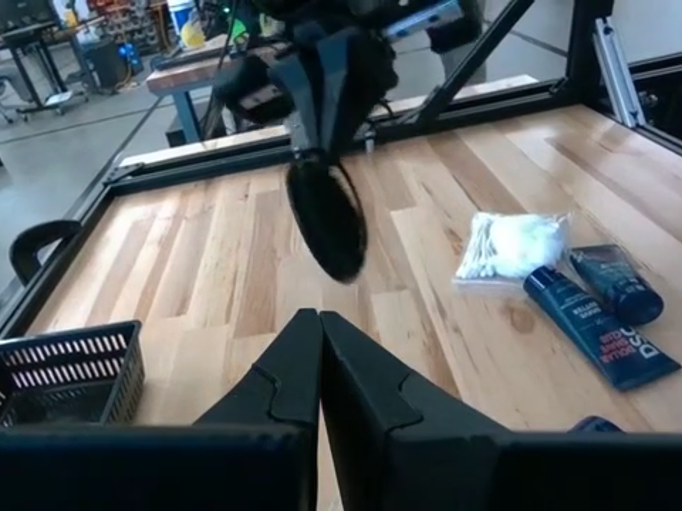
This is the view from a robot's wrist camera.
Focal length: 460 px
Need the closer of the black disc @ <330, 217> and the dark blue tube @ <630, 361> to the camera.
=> black disc
